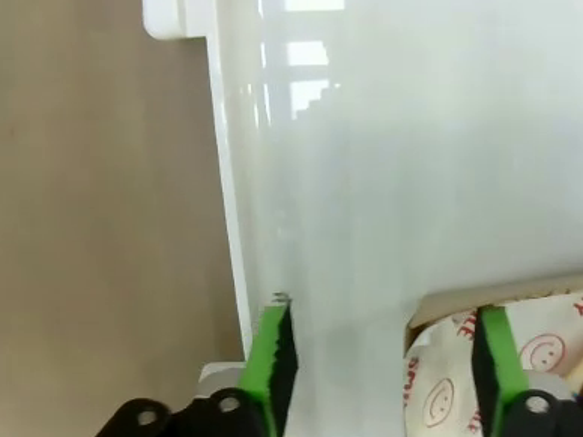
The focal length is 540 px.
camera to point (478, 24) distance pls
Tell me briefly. Estimated at 14.3cm.
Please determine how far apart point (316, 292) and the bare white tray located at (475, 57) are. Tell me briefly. ~8.7cm
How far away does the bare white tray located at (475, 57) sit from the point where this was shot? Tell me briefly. About 14.6cm from the camera.
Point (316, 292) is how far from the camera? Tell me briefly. Around 17.3cm.
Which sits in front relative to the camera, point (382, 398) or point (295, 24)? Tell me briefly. Looks like point (295, 24).
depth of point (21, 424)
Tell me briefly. Close to 21.8cm.
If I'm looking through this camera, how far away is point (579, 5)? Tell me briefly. Close to 13.7cm.
